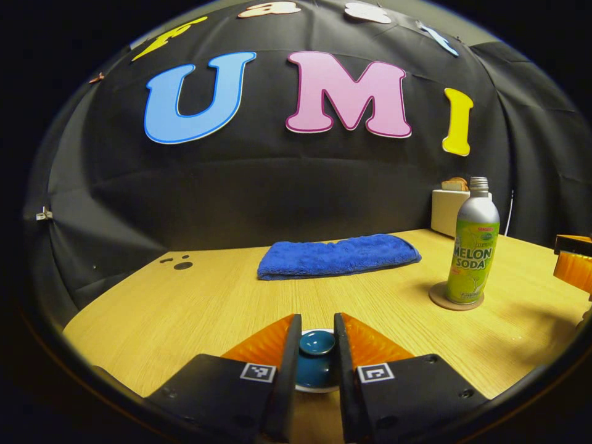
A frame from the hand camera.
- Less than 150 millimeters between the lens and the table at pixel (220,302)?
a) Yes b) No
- b
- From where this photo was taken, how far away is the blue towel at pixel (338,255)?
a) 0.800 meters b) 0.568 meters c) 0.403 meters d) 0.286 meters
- c
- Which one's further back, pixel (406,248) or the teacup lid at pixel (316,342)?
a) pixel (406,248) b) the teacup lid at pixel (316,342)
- a
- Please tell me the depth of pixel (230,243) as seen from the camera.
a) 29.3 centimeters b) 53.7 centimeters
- b
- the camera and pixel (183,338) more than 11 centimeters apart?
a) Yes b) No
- a
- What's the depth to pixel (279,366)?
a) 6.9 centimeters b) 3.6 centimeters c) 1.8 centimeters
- a
